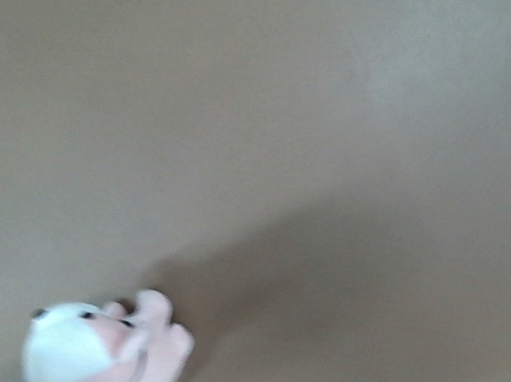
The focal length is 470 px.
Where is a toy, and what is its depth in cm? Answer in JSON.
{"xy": [89, 354], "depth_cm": 44.2}
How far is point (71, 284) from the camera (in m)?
0.590
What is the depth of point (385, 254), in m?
0.550
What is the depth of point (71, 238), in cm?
57.6
